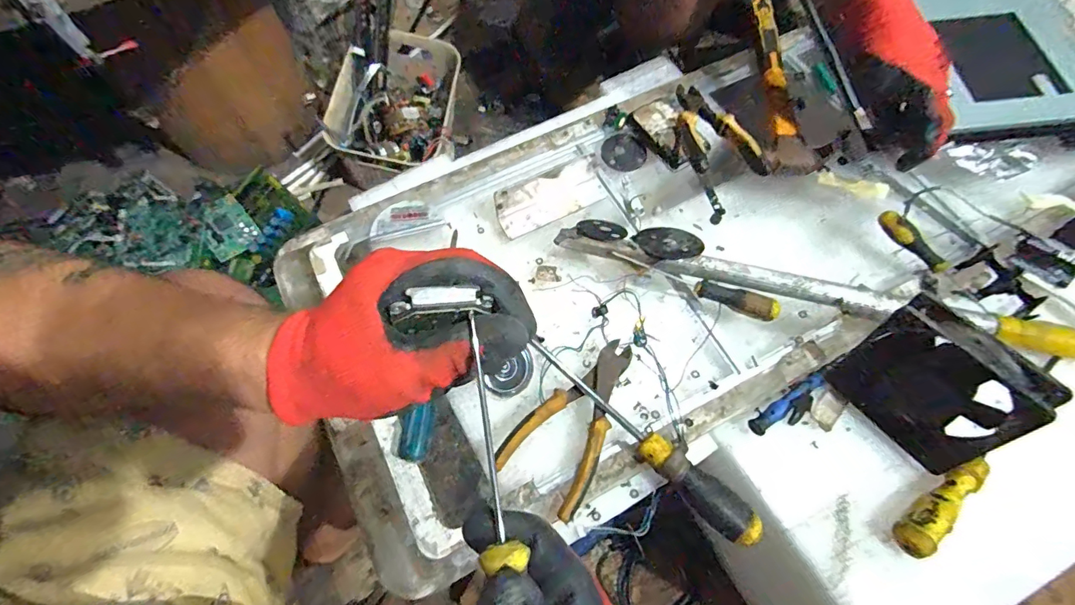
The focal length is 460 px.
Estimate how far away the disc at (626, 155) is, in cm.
57.5
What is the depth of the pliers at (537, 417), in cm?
43.9
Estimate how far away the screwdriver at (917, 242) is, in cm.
50.7
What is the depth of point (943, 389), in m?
0.389
